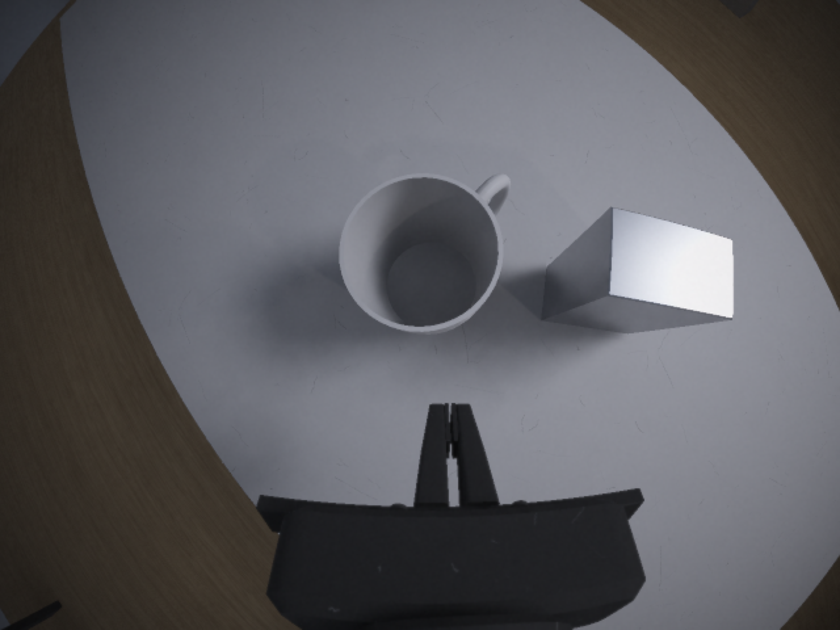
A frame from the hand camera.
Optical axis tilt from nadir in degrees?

7°

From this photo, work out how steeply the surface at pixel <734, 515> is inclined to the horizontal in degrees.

0°

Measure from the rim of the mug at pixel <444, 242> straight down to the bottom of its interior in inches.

4.4 inches

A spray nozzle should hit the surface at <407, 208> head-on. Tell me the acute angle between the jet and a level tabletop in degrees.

2°

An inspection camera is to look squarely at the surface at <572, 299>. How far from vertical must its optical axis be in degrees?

90°

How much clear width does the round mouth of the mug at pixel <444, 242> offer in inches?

3.2 inches

